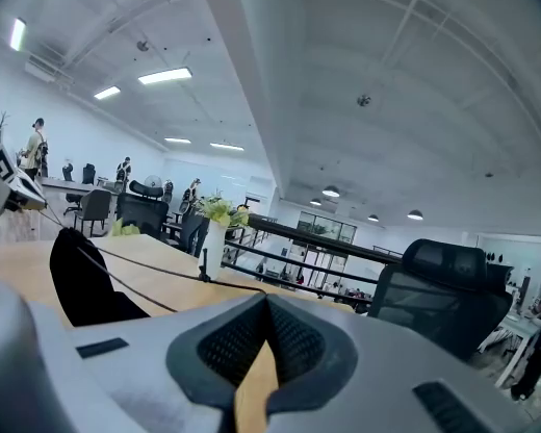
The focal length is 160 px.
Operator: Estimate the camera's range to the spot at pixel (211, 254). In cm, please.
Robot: 57.0 centimeters
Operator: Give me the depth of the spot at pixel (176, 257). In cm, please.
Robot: 66.6 centimeters
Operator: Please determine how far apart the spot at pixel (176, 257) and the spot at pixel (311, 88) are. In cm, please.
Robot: 325.1 centimeters
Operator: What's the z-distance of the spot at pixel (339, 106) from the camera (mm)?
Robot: 2538 millimeters
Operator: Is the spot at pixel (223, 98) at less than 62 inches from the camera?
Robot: no
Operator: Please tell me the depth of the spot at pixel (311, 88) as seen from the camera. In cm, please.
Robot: 234.7 centimeters
